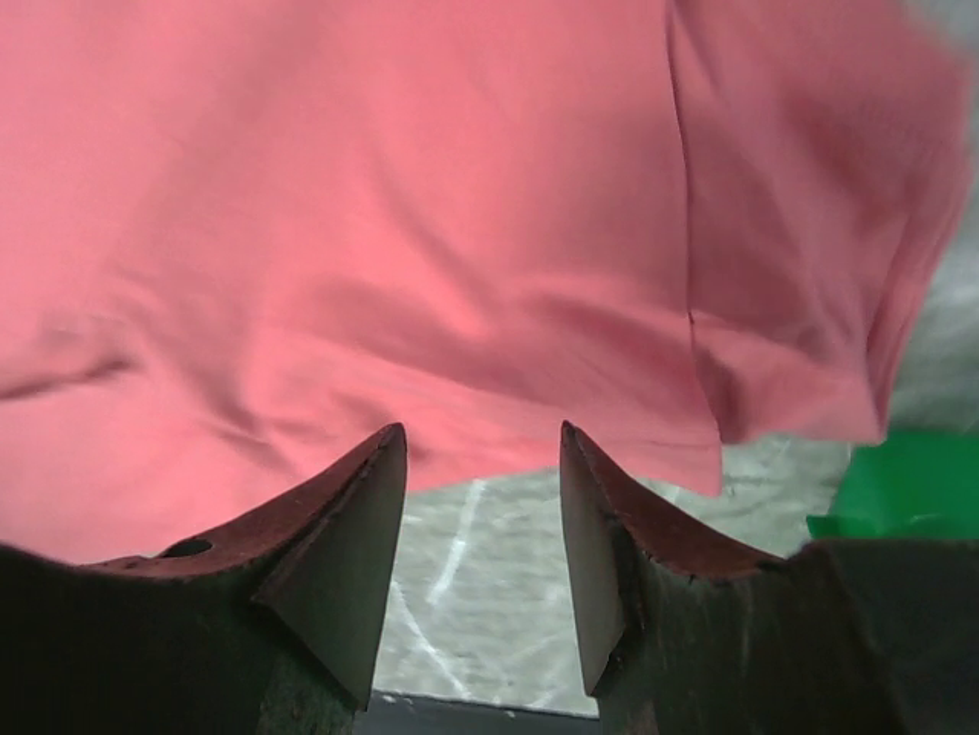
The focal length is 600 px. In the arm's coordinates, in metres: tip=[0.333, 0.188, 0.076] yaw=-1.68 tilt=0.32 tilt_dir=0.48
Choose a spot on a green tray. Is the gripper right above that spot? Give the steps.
Green tray: at (912, 486)
Spot straight below the gripper: (521, 316)
Gap right in the picture ≈ 0.121 m
Gap up in the picture ≈ -0.029 m
Picture right, in the arm's axes = (cos(yaw), sin(yaw)) = (cos(-1.68), sin(-1.68)) = (-0.109, -0.994)
Picture up, in the arm's axes = (-sin(yaw), cos(yaw)) = (0.994, -0.109)
Move = gap right × picture right + gap up × picture up = 0.121 × (-0.109, -0.994) + (-0.029) × (0.994, -0.109) = (-0.042, -0.117) m
Target = tip + move = (0.333, 0.188) + (-0.042, -0.117) = (0.291, 0.071) m
Distance to move = √((-0.042)² + (-0.117)²) = 0.124 m
Lined up (within 0.02 m)? 0.124 ≥ 0.02, so no
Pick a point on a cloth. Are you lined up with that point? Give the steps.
Cloth: at (300, 225)
Spot straight below the gripper: (521, 316)
Gap right in the picture ≈ -0.072 m
Gap up in the picture ≈ 0.027 m
Picture right, in the arm's axes = (cos(yaw), sin(yaw)) = (cos(-1.68), sin(-1.68)) = (-0.109, -0.994)
Picture up, in the arm's axes = (-sin(yaw), cos(yaw)) = (0.994, -0.109)
Move = gap right × picture right + gap up × picture up = -0.072 × (-0.109, -0.994) + 0.027 × (0.994, -0.109) = (0.035, 0.069) m
Target = tip + move = (0.333, 0.188) + (0.035, 0.069) = (0.368, 0.257) m
Distance to move = √(0.035² + 0.069²) = 0.077 m
Lined up (within 0.02 m)? 0.077 ≥ 0.02, so no
